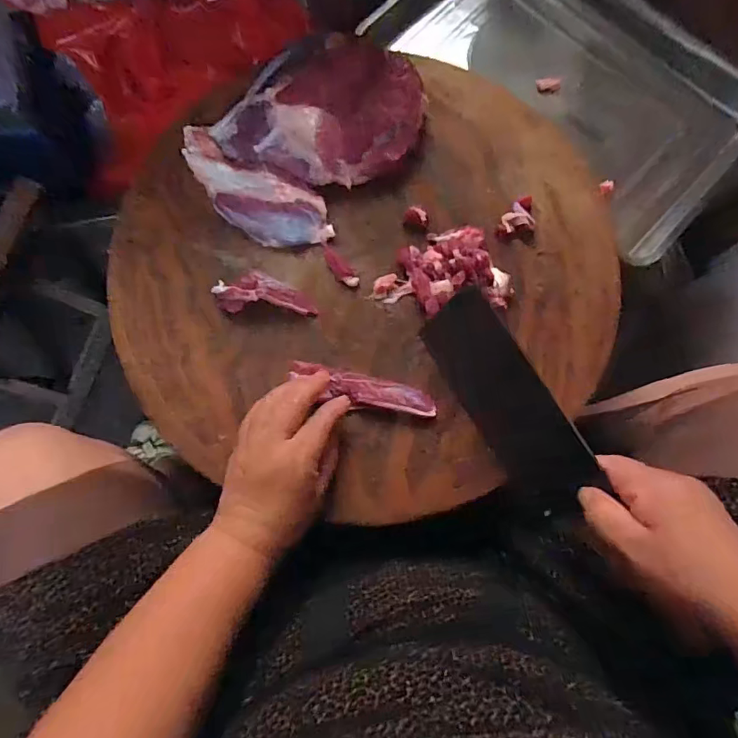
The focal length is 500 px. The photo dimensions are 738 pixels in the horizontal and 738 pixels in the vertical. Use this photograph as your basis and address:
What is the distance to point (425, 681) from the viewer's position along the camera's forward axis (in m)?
0.27

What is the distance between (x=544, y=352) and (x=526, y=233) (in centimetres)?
11.6

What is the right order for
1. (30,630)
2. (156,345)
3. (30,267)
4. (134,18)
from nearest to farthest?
(30,630), (156,345), (134,18), (30,267)

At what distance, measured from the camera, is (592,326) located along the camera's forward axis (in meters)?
0.46

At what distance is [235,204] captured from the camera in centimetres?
45.7

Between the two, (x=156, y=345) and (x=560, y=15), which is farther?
(x=560, y=15)

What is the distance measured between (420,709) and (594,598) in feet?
0.71

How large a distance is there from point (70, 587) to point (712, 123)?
2.822ft

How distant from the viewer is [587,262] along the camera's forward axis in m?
0.47

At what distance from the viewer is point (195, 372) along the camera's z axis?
0.45 metres

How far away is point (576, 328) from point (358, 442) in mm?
223

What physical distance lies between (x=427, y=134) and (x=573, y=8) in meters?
0.41

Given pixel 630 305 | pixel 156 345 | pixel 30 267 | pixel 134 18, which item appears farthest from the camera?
pixel 630 305

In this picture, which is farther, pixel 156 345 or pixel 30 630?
pixel 156 345

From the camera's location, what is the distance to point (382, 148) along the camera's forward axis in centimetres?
46.2

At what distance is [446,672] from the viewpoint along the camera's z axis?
0.893ft

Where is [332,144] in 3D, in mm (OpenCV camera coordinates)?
(-33, -202, 450)

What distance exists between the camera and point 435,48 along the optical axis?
0.69 meters

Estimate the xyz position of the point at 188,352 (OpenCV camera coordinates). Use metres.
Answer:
(-0.162, -0.015, 0.447)

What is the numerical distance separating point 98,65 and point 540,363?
0.73m

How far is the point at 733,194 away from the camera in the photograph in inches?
31.08

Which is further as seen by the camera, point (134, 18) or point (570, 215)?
point (134, 18)

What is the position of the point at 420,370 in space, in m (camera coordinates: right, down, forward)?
(0.046, 0.001, 0.453)
